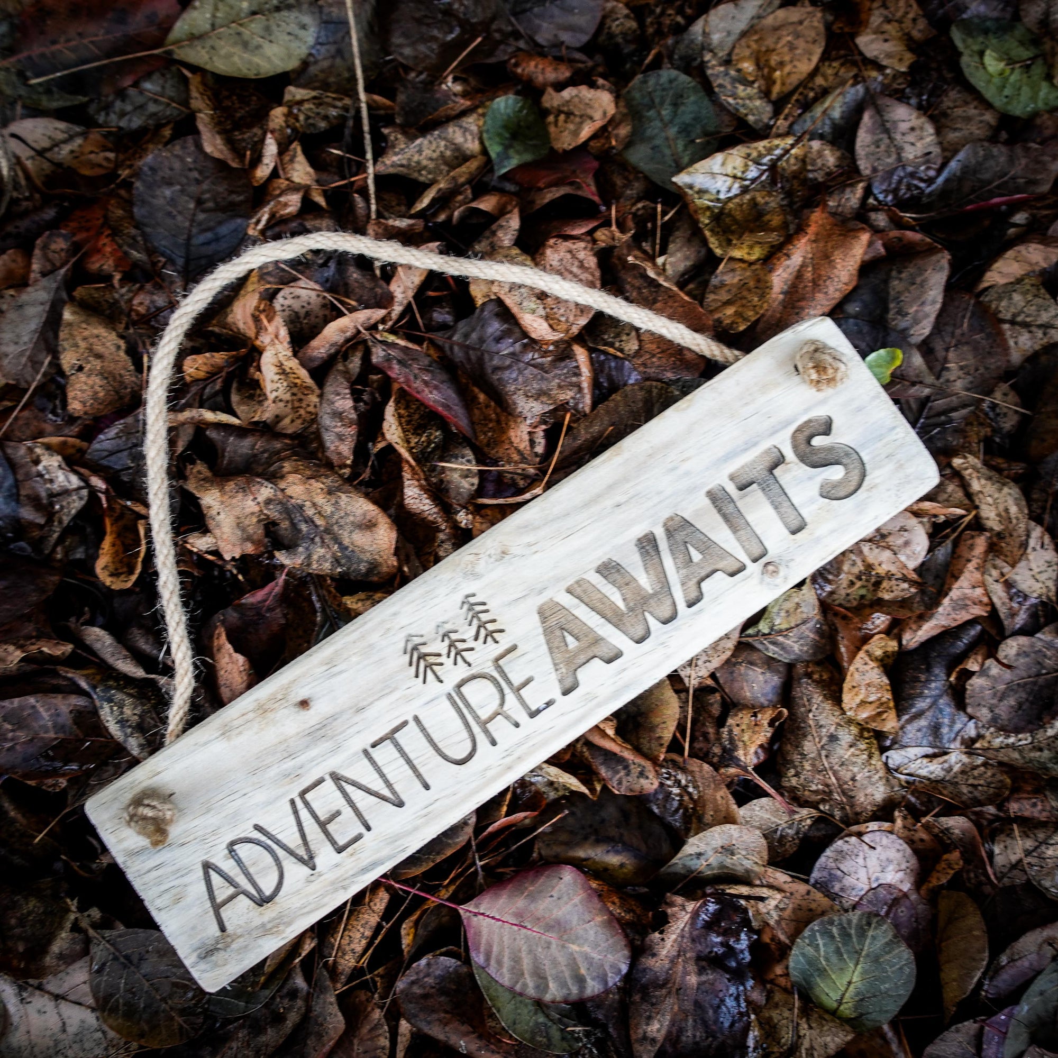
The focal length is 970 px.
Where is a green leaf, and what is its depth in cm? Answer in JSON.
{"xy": [854, 968], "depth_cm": 43.5}
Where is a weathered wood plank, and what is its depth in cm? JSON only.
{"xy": [507, 649], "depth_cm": 41.4}
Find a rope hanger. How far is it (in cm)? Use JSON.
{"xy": [283, 253], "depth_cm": 42.4}
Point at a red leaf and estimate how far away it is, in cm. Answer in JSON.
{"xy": [546, 936], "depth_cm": 43.4}
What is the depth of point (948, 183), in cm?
47.9
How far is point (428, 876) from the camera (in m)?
0.463
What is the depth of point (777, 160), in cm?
47.3
